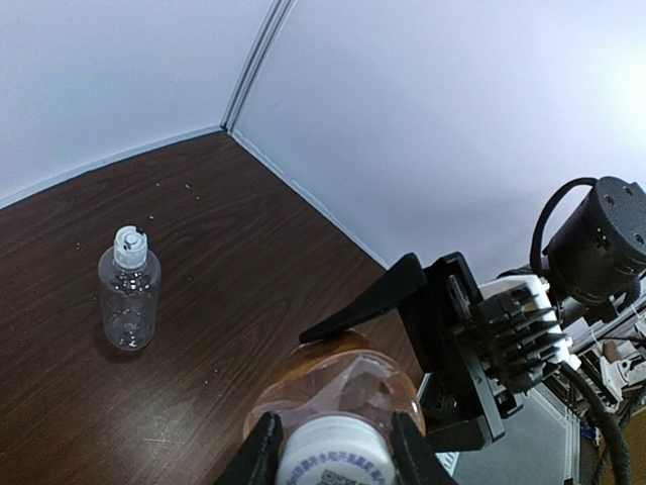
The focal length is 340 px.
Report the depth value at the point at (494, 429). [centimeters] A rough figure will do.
15 cm

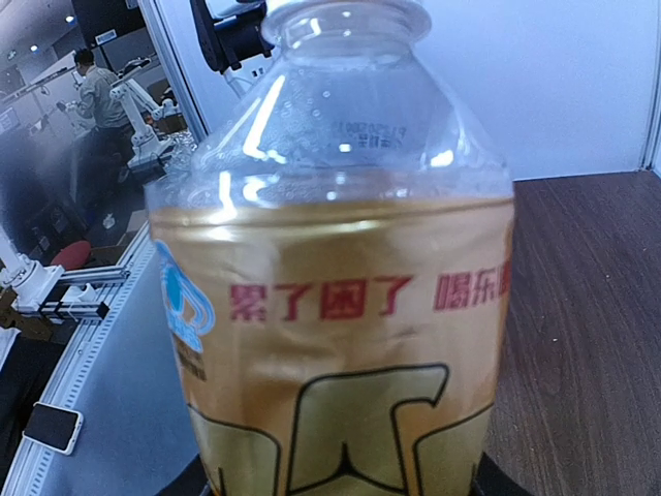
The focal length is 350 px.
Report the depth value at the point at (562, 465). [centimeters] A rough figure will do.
26 cm

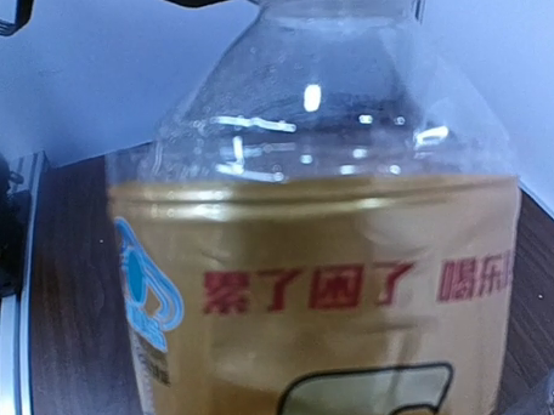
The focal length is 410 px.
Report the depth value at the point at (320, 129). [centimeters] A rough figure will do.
5 cm

